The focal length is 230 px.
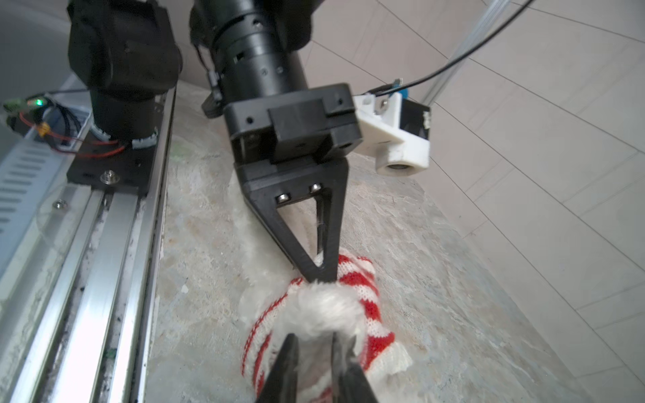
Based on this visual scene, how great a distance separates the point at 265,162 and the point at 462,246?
0.640 metres

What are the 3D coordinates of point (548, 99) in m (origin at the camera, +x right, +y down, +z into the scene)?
(0.561, -0.259, 0.536)

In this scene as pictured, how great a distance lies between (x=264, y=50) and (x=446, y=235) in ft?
2.037

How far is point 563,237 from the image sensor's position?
49.7 cm

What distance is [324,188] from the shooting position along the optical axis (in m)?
0.145

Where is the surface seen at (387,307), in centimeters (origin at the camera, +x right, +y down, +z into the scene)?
(11.5, 12.7, 33.8)

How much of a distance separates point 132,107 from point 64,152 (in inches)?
3.23

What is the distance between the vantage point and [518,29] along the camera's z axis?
1.957ft

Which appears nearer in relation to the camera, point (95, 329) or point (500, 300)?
point (95, 329)

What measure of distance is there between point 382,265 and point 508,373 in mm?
253

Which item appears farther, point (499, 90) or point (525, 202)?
point (499, 90)

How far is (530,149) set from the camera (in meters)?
0.556

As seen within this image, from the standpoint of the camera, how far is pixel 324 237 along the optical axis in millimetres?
155

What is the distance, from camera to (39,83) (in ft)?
1.002

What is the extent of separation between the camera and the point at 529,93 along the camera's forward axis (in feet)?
1.855

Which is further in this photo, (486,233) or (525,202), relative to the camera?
(486,233)

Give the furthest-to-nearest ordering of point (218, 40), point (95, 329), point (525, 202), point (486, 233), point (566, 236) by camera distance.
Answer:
point (486, 233) → point (525, 202) → point (566, 236) → point (95, 329) → point (218, 40)

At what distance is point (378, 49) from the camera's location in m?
0.640

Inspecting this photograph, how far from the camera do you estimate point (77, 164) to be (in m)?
0.248

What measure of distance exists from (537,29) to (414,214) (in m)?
0.521

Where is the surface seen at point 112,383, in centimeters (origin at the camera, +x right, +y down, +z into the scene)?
(-14.6, 11.4, 16.6)

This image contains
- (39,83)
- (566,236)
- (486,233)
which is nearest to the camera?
(39,83)

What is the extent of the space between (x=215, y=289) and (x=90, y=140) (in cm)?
23.0
